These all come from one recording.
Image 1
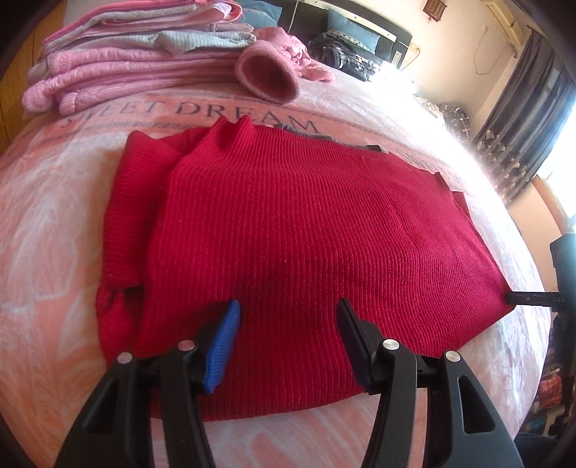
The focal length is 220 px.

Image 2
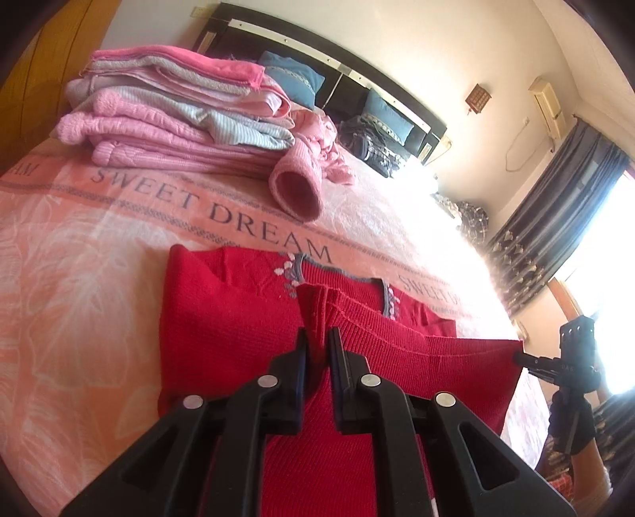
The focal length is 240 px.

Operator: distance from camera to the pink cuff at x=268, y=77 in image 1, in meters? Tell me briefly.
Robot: Roughly 0.283 m.
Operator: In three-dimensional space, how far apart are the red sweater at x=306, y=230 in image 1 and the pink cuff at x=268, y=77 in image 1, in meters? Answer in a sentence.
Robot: I get 0.298 m.
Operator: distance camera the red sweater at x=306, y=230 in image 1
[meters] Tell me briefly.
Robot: Around 0.148 m.
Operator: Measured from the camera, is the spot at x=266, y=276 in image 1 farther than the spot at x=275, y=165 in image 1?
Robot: nope
